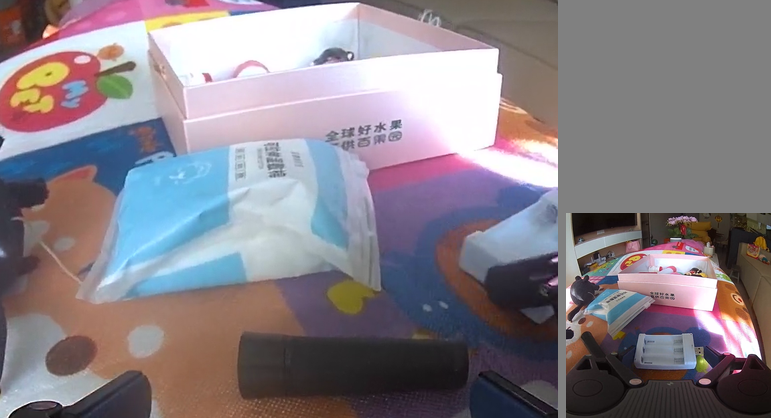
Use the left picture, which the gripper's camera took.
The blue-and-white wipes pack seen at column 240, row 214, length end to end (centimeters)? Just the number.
11.3
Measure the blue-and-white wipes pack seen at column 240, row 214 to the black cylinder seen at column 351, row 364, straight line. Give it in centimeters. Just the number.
7.2
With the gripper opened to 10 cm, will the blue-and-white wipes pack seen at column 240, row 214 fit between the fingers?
yes
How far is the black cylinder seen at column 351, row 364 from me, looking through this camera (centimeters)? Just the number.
15.7
